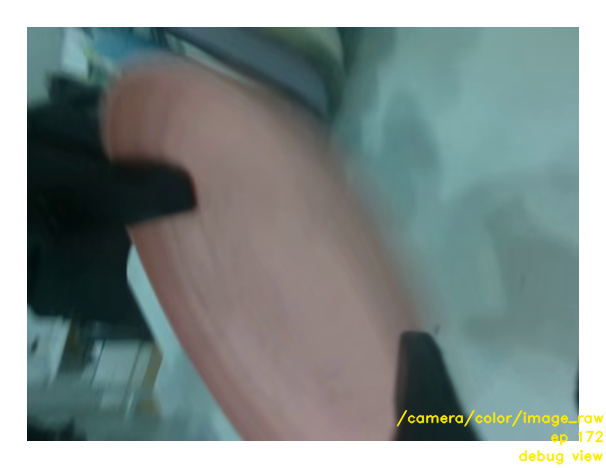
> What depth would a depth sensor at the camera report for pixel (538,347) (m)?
0.281
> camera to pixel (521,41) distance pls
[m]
0.313
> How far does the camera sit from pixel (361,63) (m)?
0.444
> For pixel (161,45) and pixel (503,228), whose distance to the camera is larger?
pixel (161,45)
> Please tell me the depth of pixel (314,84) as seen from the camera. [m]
0.410
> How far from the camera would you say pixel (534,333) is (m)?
0.284
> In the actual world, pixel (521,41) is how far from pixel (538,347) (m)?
0.178
